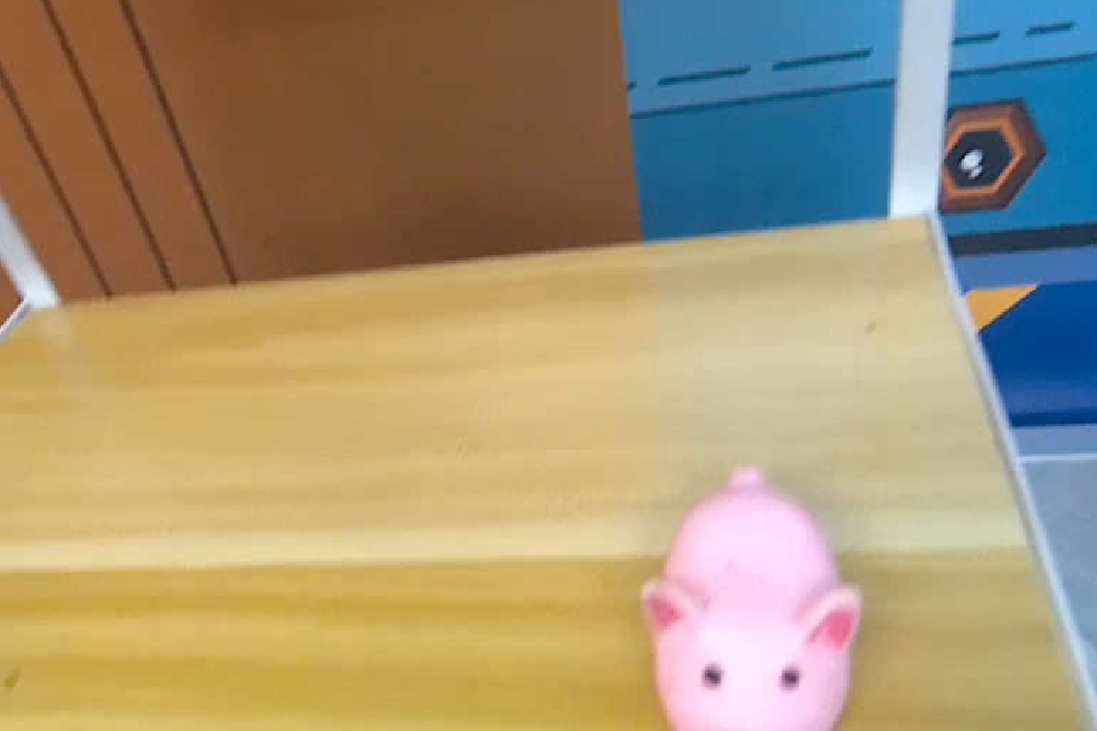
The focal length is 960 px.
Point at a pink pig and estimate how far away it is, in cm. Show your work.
Location: (755, 613)
Edge pixels: (659, 690), (840, 580)
Span in pixels = sqrt((840 - 659)^2 + (690 - 580)^2) = 212 px
Physical span: about 3.3 cm
Distance = focal length * physical span / span in pixels = 960 * 3.3 / 212 = 14.9 cm
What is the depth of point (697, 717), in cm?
14.7
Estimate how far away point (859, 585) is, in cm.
17.7
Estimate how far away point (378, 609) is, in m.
0.197
